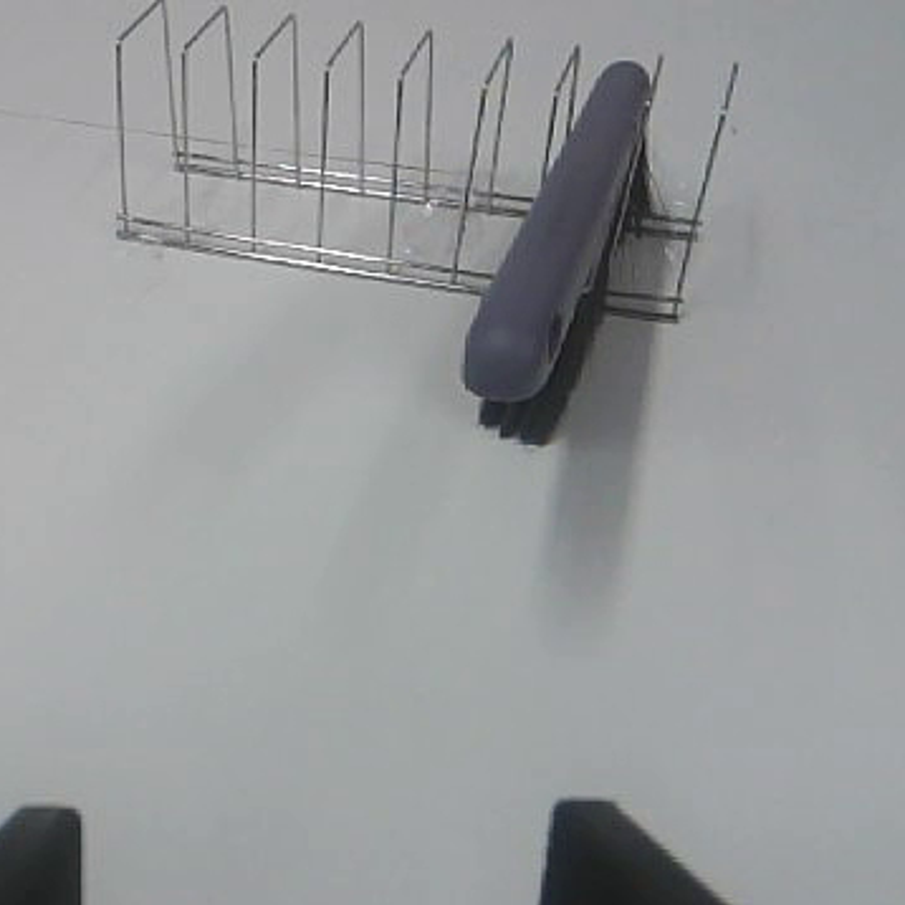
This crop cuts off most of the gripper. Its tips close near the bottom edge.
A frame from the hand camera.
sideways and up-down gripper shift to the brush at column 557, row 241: right by 97 mm, up by 18 mm
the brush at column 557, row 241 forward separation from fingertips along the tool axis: 363 mm
